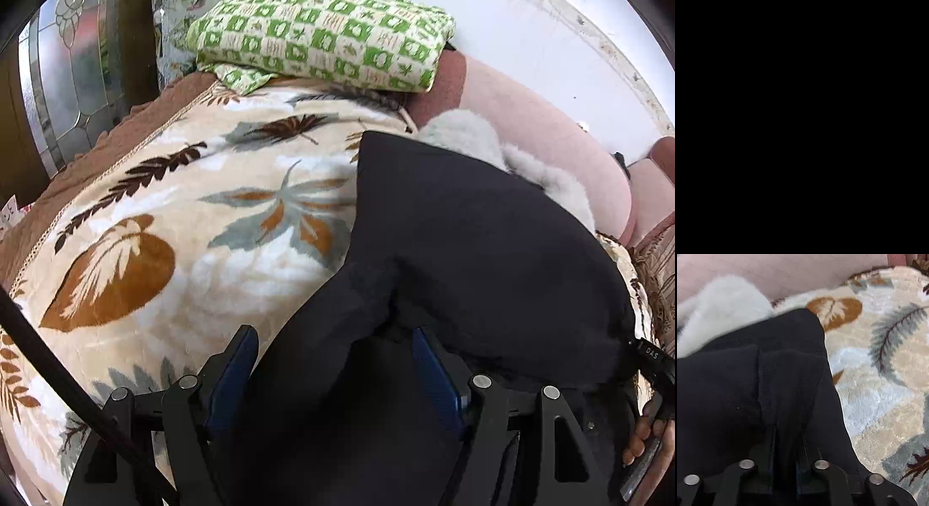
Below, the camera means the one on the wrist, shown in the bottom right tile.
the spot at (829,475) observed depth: 7.0cm
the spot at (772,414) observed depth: 10.9cm
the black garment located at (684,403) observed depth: 10.4cm
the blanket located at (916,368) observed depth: 19.4cm
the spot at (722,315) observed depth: 19.6cm
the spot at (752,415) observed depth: 10.9cm
